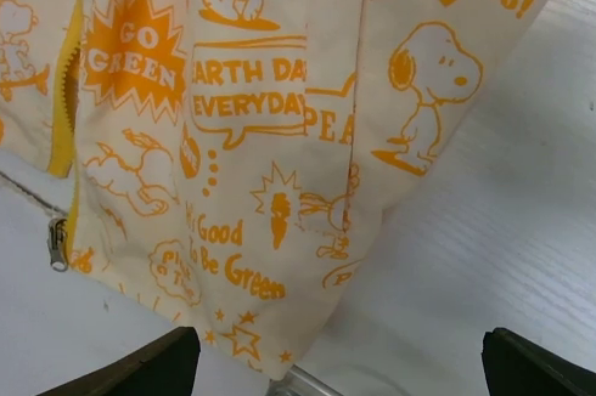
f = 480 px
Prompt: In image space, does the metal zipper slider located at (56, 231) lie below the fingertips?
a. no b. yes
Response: a

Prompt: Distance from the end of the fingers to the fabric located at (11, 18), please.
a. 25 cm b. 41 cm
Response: a

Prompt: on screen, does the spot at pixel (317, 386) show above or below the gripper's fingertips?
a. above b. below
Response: b

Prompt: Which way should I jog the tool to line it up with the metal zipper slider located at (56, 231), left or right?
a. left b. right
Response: a

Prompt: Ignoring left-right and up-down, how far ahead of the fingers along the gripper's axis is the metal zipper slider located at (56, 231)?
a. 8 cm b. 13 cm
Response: b

